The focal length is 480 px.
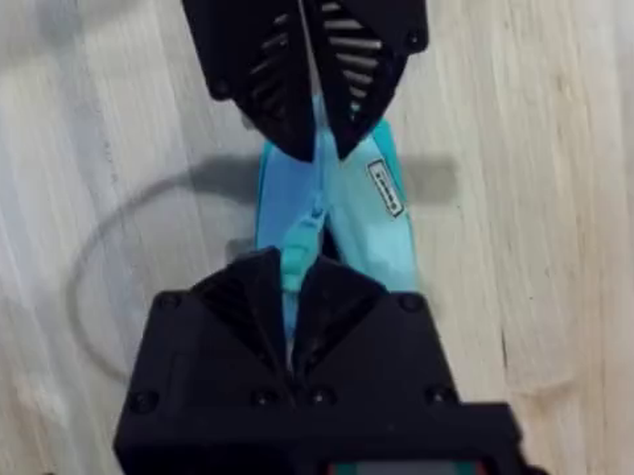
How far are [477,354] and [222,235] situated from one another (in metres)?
0.19

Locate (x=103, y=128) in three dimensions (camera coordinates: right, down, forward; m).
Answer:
(-0.131, -0.067, 0.289)

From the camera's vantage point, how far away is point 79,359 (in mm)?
309

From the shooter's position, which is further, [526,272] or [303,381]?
[526,272]

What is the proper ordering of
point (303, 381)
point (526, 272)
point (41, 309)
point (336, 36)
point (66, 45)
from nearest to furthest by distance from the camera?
1. point (303, 381)
2. point (336, 36)
3. point (66, 45)
4. point (41, 309)
5. point (526, 272)

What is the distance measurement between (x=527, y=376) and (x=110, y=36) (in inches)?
13.69

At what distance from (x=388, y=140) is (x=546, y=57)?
0.12 m

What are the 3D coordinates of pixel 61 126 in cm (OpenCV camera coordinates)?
(-15.7, -6.9, 28.6)

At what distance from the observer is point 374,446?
0.373ft

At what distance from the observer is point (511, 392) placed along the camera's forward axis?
34.0 centimetres

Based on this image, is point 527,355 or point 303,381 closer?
point 303,381

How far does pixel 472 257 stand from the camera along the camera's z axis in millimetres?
322

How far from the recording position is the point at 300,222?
7.67 inches

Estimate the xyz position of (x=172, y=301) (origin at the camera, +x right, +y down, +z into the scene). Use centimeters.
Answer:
(-4.8, 2.1, 15.7)

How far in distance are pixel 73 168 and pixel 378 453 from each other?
25.9 centimetres

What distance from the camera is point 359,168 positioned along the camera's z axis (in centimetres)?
25.1

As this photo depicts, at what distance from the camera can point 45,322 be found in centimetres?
30.3

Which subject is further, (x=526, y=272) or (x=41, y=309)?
(x=526, y=272)

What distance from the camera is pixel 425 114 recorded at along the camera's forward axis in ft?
1.00

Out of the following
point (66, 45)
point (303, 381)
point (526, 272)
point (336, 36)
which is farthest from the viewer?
point (526, 272)

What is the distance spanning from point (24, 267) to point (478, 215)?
0.961 feet

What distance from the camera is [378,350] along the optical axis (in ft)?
0.47

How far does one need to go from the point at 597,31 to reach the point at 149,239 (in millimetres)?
308
